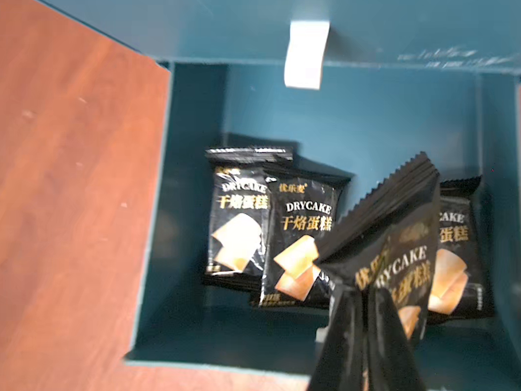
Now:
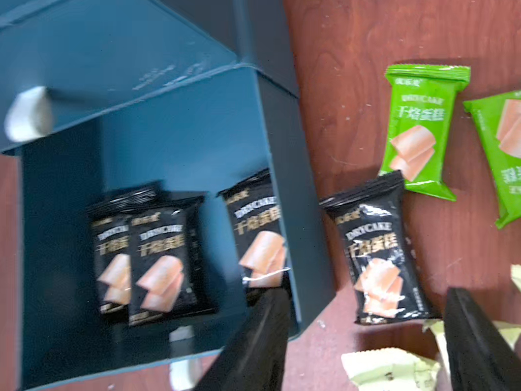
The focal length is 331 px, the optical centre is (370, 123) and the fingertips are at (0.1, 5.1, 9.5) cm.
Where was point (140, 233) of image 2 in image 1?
[285, 201]
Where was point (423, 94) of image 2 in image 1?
out of view
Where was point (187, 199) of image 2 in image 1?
[332, 176]
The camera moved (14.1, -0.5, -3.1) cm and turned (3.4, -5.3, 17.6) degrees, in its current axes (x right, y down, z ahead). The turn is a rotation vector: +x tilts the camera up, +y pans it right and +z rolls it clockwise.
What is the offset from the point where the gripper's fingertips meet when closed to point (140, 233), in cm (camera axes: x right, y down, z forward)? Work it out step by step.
Match in image 1: (285, 201)
Lens distortion: small
With the camera's turn undone = (285, 201) rotated by (-3.4, 5.3, -17.6) degrees = (346, 238)
Disparity in x = 346 - 140 = 206 px
Pixels from centre = 346 - 370 = -24 px
Depth = (focal length * move right - pixels from centre * move ahead) / disparity = (331 * 14.1 - (-24) * (-3.1)) / 206 = (4667.1 - 74.4) / 206 = 4592.7 / 206 = 22.3 cm
Right of the camera ~ -15.5 cm
Down from the camera ~ 6.9 cm
Offset = (right, down, depth) - fingertips = (-15.5, 6.9, 22.3) - (0.1, 5.1, 9.5) = (-15.6, 1.8, 12.8) cm
Between the fingers? no
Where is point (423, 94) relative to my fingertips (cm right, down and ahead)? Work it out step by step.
Match in image 1: out of view, so can't triangulate
Estimated depth ~ 20.2 cm
Right of the camera ~ 3.2 cm
Down from the camera ~ -1.6 cm
Offset = (right, down, depth) - fingertips = (3.2, -1.6, 20.2) - (0.1, 5.1, 9.5) = (3.1, -6.7, 10.7) cm
Between the fingers? no
